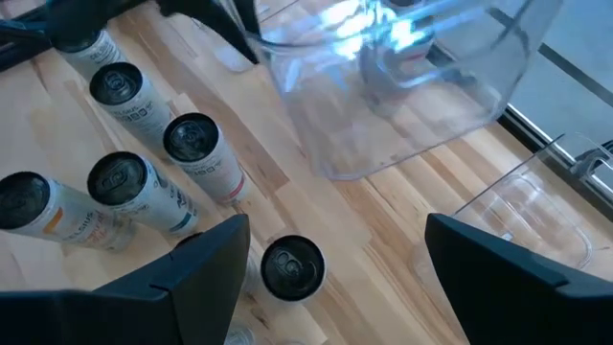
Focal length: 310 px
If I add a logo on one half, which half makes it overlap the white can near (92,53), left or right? Left.
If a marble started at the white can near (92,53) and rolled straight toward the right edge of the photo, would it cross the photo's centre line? Yes.
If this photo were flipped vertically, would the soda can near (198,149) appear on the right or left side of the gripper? Left.
